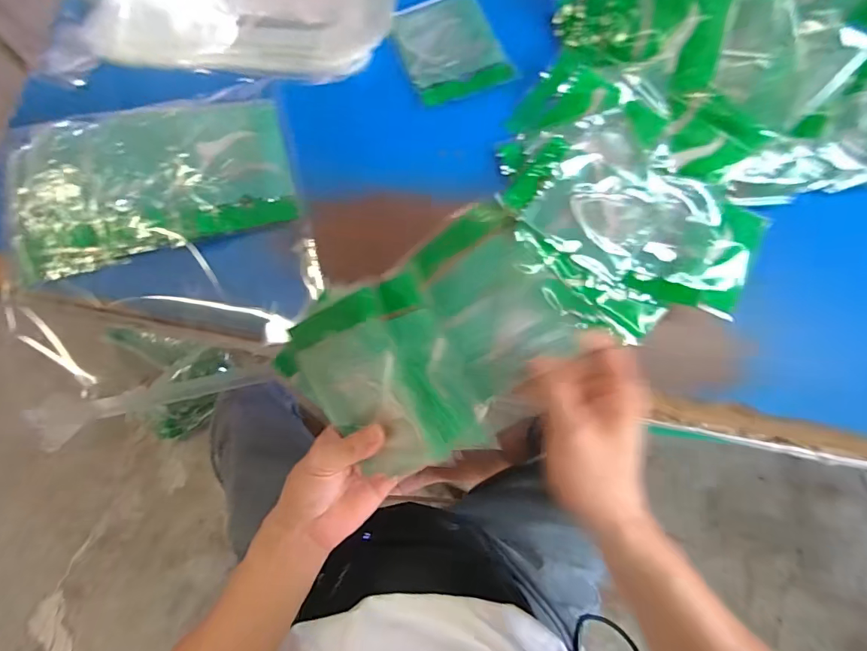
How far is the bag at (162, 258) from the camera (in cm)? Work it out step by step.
Edges: (4, 300), (312, 239)
True size ≈ 31.7 cm
Size in pixels = √((312 − 4)² + (300 − 239)²) = 314 px
Focal length ≈ 430 px
Distance from the camera = focal length × true size / size in pixels = 430 × 31.7 / 314 = 43.4 cm
